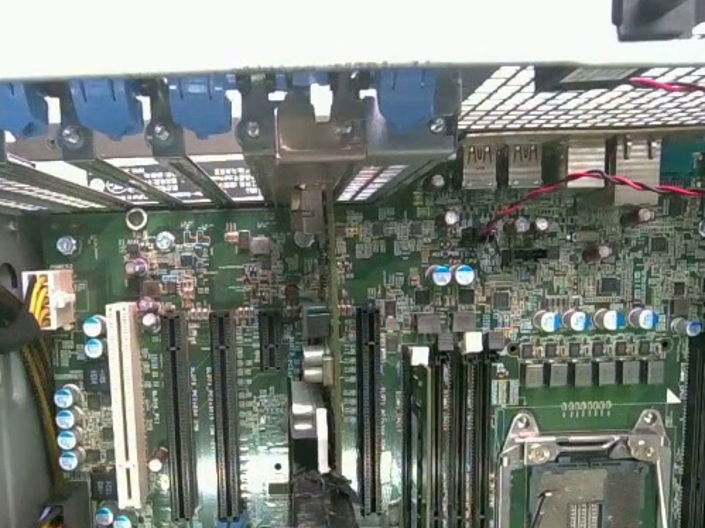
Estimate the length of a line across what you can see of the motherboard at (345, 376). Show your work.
Physical span ~ 27.4 cm
Endpoints: (54, 359), (688, 396)
Span in pixels = sqrt((688 - 54)**2 + (396 - 359)**2) = 635 px
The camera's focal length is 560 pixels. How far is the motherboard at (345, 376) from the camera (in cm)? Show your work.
Depth = focal length * physical span / span in pixels = 560 * 27.4 / 635 = 24.2 cm
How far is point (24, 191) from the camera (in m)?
0.170
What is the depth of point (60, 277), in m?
0.221
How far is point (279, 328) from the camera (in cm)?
23.5
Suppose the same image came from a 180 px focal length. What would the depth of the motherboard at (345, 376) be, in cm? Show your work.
Depth = focal length * physical span / span in pixels = 180 * 27.4 / 635 = 7.8 cm
